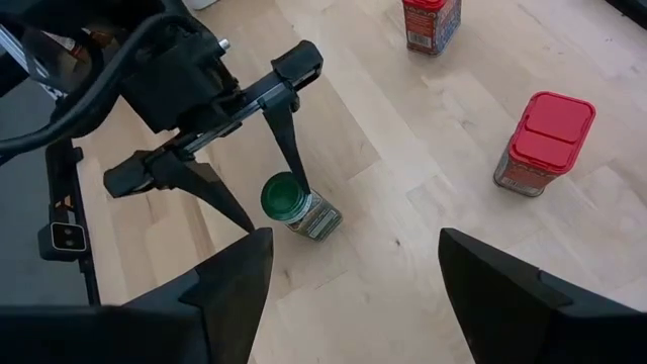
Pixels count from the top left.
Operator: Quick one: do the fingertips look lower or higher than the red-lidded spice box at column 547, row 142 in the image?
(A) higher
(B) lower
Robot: (B) lower
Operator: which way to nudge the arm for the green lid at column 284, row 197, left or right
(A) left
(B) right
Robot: (A) left
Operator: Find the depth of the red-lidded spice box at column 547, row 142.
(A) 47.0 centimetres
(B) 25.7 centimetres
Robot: (B) 25.7 centimetres
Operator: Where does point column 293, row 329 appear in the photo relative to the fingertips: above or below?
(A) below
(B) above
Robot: (A) below
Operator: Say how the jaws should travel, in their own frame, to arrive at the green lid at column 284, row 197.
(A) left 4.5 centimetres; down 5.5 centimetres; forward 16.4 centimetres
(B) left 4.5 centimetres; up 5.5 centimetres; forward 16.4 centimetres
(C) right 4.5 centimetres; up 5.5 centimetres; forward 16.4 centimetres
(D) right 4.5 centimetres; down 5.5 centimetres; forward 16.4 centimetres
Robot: (A) left 4.5 centimetres; down 5.5 centimetres; forward 16.4 centimetres
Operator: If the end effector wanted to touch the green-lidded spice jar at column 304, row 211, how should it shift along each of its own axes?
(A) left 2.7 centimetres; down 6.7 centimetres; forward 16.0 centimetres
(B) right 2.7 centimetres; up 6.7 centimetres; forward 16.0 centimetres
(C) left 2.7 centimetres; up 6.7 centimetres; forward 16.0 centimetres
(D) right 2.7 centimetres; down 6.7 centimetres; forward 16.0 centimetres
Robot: (A) left 2.7 centimetres; down 6.7 centimetres; forward 16.0 centimetres
